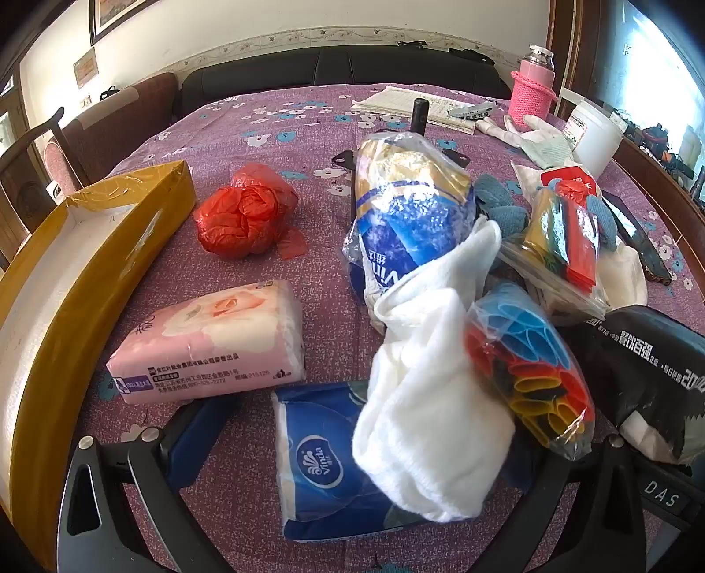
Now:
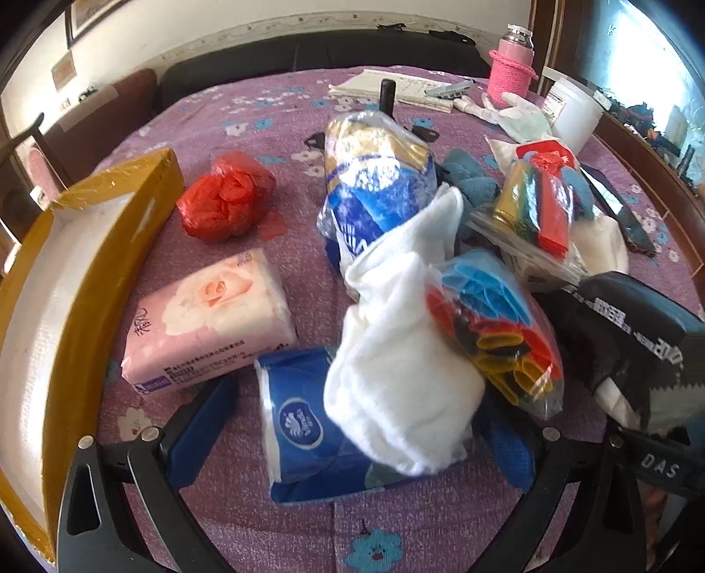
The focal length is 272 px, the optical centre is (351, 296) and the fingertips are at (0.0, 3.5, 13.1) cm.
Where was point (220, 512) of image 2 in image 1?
[225, 539]
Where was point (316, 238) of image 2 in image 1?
[340, 262]
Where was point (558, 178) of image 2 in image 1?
[583, 207]
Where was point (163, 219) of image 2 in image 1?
[171, 231]
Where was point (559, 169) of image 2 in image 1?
[584, 198]
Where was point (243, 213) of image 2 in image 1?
[263, 230]
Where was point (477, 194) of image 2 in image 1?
[507, 223]
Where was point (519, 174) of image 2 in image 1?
[546, 203]
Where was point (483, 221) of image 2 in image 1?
[512, 252]
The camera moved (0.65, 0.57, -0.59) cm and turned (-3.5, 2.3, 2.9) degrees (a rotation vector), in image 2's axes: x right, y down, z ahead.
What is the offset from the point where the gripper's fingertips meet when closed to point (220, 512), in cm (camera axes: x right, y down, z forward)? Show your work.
In image 1: (225, 539)
Lens distortion: too large to triangulate
Estimated depth ≈ 7.7 cm
Right of the camera ≈ -5.5 cm
Down from the camera ≈ 9.2 cm
Offset = (right, down, depth) − fingertips = (-5.5, 9.2, 7.7) − (0.0, 3.5, 13.1) = (-5.5, 5.7, -5.4) cm
Would closing now pinch that exact spot? no
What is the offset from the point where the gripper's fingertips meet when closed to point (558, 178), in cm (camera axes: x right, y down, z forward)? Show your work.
In image 1: (583, 207)
Lens distortion: too large to triangulate
Estimated depth ≈ 13.8 cm
Right of the camera ≈ 14.8 cm
Down from the camera ≈ -8.4 cm
Offset = (right, down, depth) − fingertips = (14.8, -8.4, 13.8) − (0.0, 3.5, 13.1) = (14.8, -11.9, 0.7) cm
Would closing now pinch that exact spot? no
